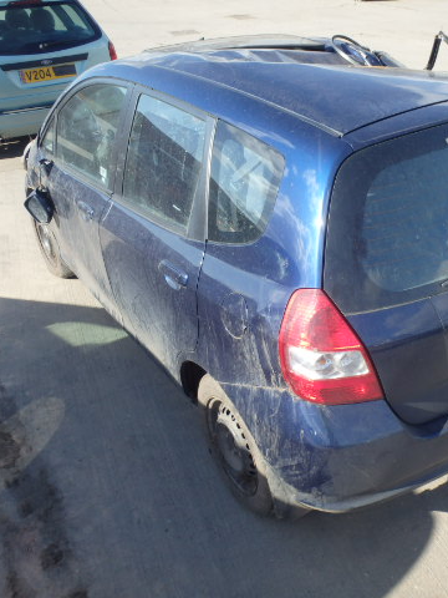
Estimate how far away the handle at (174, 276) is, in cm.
226.1
